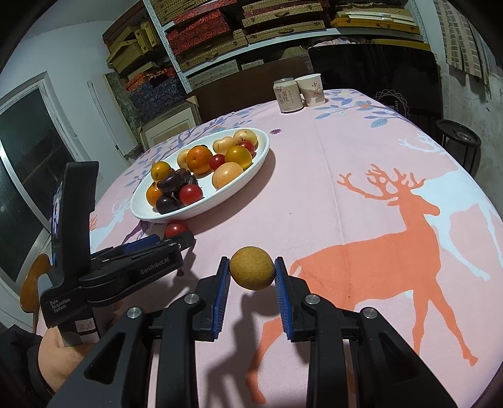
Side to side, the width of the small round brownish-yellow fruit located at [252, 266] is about 1.1 inches.
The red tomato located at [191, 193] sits 9.3 inches from the camera.
